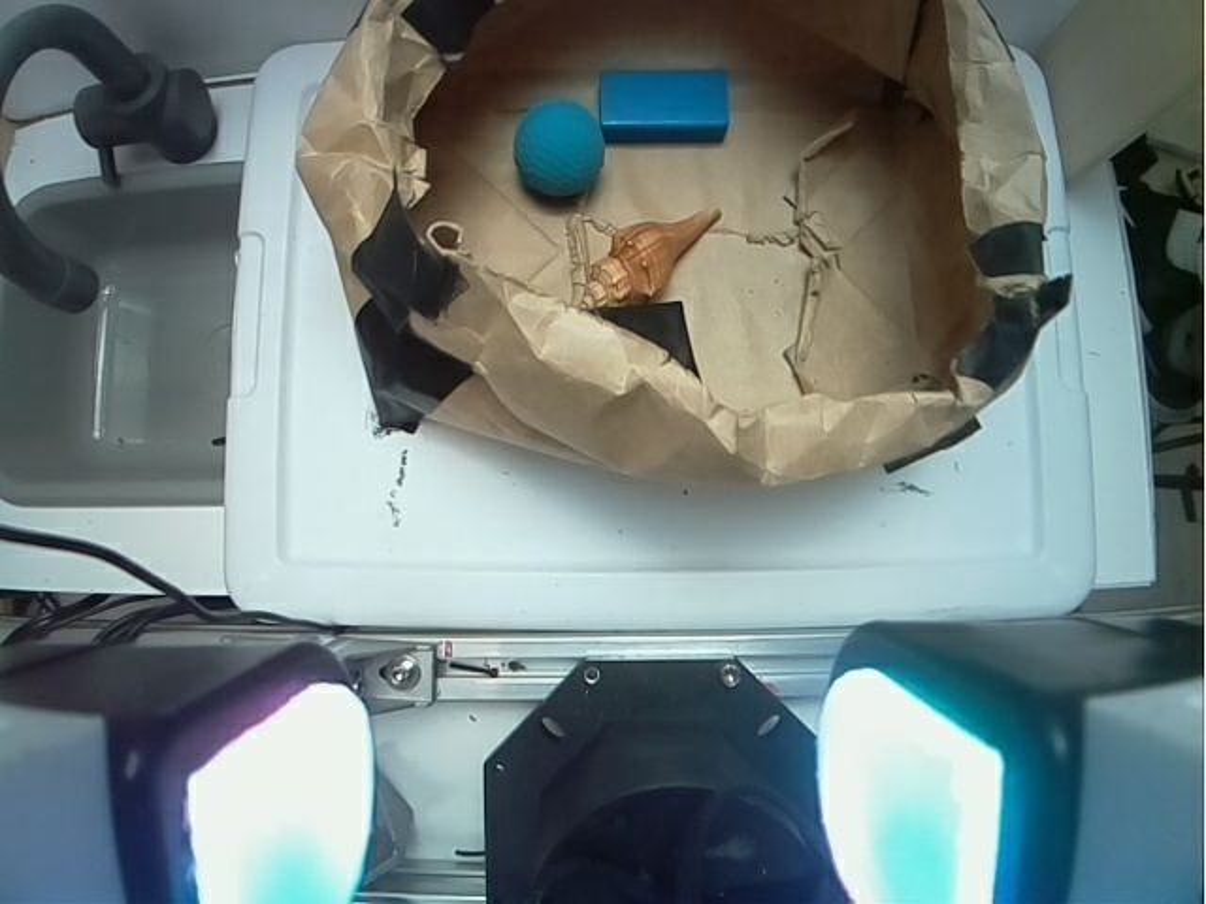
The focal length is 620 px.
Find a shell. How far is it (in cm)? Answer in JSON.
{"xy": [645, 257], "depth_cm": 30.2}
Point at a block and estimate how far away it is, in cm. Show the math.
Position in the image: (664, 104)
Edge pixels: (600, 107), (730, 107)
Span in the image = 730 − 600 = 130 px
Actual span ≈ 6.8 cm
Distance from the camera = focal length × actual span ÷ span in the image = 620 × 6.8 ÷ 130 = 32.4 cm
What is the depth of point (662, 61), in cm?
32.4
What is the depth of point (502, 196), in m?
0.324
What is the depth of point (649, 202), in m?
0.320
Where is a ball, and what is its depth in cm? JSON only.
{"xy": [560, 149], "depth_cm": 29.9}
